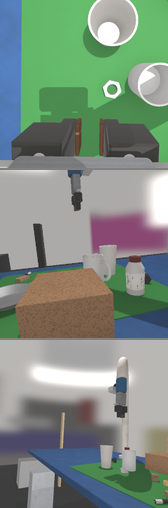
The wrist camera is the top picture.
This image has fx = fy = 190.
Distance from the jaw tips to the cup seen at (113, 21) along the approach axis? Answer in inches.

9.7 inches

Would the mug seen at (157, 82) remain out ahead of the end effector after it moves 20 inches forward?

no

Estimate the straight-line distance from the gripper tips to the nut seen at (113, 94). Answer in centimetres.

24.3 centimetres

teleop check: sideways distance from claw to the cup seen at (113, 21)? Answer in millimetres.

33 millimetres right

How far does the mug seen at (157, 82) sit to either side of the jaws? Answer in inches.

4.8 inches right

